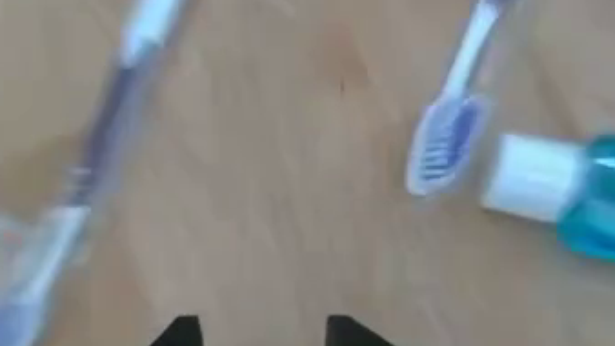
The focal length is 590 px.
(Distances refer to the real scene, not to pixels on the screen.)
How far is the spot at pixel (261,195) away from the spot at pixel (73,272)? approx. 2.7 in
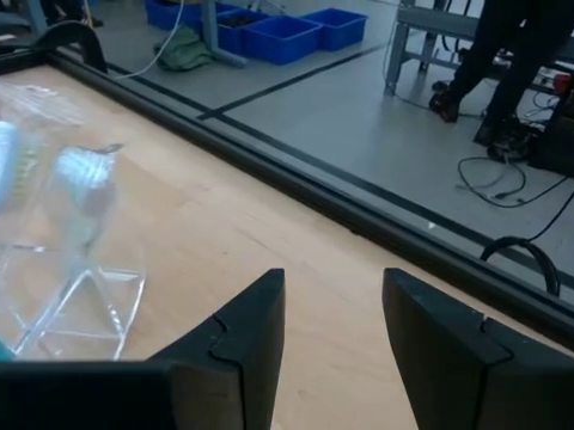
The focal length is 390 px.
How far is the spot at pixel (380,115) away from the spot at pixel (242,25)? approx. 55.6 in
